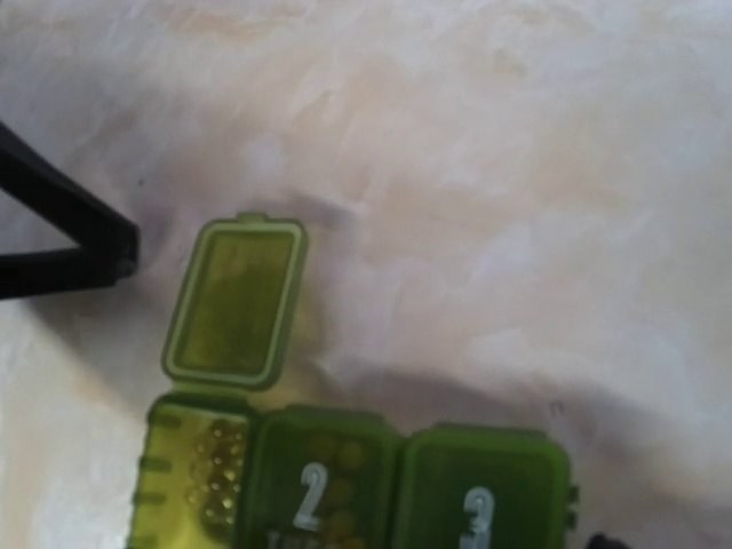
**Question:** Given point <562, 254> and point <60, 221>, return the one closer to the camera. Use a full sentence.
**Answer:** Between point <562, 254> and point <60, 221>, the one more in the foreground is point <562, 254>.

**Question:** Work out how far point <582, 478> is from the camera's viewpoint. (Unit: centimeters) Use a full sentence.
**Answer:** Seen from the camera, point <582, 478> lies at a depth of 10.8 centimeters.

**Question:** What is the depth value of point <188, 117>, in centimeters? Use a full sentence.
**Answer:** In camera coordinates, point <188, 117> has a depth of 18.4 centimeters.

**Question:** How far away from the viewer does point <211, 447> sit, in centimeters? Use a full sentence.
**Answer:** From the look of it, point <211, 447> is 11.9 centimeters from the camera.

**Question:** Estimate the distance between the camera and point <144, 178>. (Unit: centimeters) Use a full sentence.
**Answer:** Point <144, 178> appears at a camera distance of 18.1 centimeters.

**Question:** What's the distance to point <173, 187> from the camera position, in centimeters? Use a full sentence.
**Answer:** In camera coordinates, point <173, 187> has a depth of 17.5 centimeters.

**Question:** Determine the distance from point <211, 447> to point <60, 221>. (Unit: centimeters) Use a full sentence.
**Answer:** The distance of point <211, 447> from point <60, 221> is about 7.8 centimeters.

